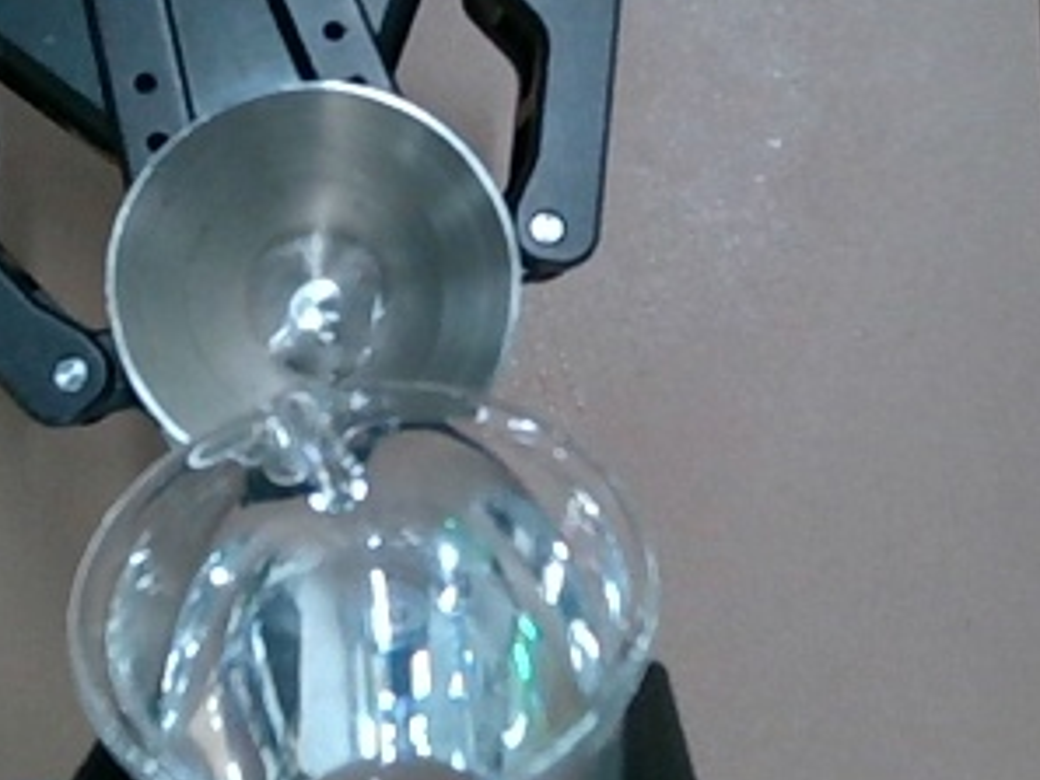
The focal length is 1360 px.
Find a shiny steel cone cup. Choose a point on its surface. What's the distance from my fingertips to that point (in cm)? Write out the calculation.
Where the fingertips would meet: pixel (412, 733), depth ≈ 16.4 cm
Shiny steel cone cup: pixel (320, 243), depth ≈ 17.9 cm
Forward = object depth - fingertip depth = 17.9 - 16.4 = 1.5 cm
Right of the fingertips ≈ -1.3 cm
Down from the fingertips ≈ -5.9 cm
Total distance = √(forward² + right² + down²) = √(1.5² + (-1.3)² + (-5.9)²) = 6.2 cm
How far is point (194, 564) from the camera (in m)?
0.133
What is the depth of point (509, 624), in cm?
13.0
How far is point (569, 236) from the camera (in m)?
0.201
